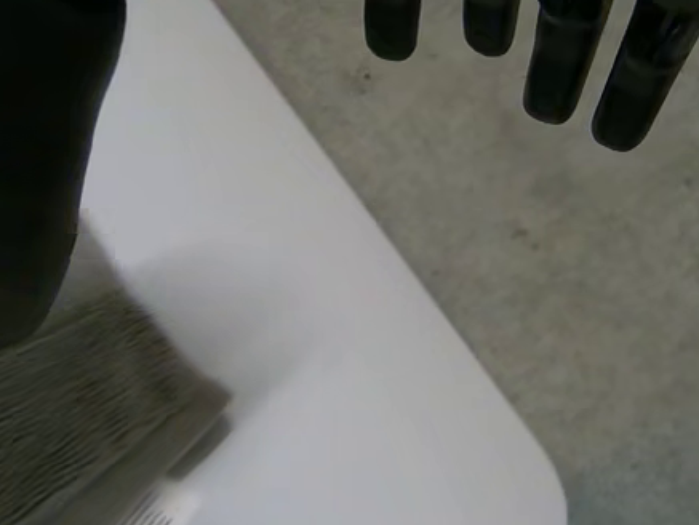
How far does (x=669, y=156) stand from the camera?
20.63 inches

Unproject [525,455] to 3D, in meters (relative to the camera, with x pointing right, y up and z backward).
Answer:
(0.165, -0.180, -0.580)

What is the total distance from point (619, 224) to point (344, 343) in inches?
11.17

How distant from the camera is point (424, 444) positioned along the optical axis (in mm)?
436

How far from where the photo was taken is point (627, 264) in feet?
1.832

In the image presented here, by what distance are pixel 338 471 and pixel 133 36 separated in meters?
0.332

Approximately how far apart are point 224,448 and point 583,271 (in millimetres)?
400

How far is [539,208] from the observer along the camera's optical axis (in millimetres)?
570

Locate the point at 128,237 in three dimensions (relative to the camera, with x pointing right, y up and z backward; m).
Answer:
(-0.113, 0.013, -0.326)

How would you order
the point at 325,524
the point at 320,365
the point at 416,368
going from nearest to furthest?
the point at 325,524 < the point at 320,365 < the point at 416,368

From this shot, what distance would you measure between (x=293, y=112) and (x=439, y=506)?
38.7 cm

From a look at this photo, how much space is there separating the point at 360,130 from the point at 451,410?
27.4cm

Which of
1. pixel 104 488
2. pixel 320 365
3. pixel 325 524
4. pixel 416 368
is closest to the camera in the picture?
pixel 104 488

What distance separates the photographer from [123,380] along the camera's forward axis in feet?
0.881

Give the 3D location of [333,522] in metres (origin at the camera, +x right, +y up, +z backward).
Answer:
(-0.008, -0.131, -0.314)

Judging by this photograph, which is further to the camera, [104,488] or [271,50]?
[271,50]

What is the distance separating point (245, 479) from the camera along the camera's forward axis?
0.287m

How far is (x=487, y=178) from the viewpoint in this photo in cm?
57.8

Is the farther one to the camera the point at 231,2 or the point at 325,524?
the point at 231,2

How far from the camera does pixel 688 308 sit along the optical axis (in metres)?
0.550

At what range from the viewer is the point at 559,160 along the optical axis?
554 millimetres

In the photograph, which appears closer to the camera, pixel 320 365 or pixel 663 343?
pixel 320 365

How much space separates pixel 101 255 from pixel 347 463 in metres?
0.173
